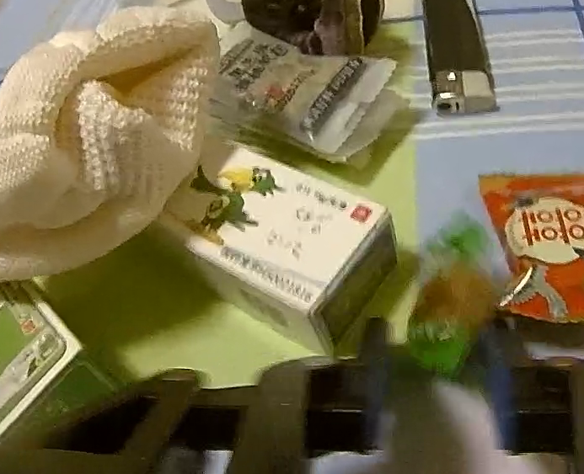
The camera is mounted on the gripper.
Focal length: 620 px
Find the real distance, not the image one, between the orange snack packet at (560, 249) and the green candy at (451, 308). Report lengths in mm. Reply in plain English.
The actual distance between the orange snack packet at (560, 249) and the green candy at (451, 308) is close to 44mm.
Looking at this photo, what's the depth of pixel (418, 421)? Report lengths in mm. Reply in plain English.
Pixel (418, 421) is at a depth of 164mm.
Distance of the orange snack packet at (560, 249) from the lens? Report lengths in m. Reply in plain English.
The orange snack packet at (560, 249) is at a depth of 0.17m.
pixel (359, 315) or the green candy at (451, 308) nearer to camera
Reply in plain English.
Of pixel (359, 315) and the green candy at (451, 308), the camera is closer to the green candy at (451, 308).
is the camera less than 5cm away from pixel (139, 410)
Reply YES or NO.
NO
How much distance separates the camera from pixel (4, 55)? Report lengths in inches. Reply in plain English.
The depth of pixel (4, 55) is 14in.
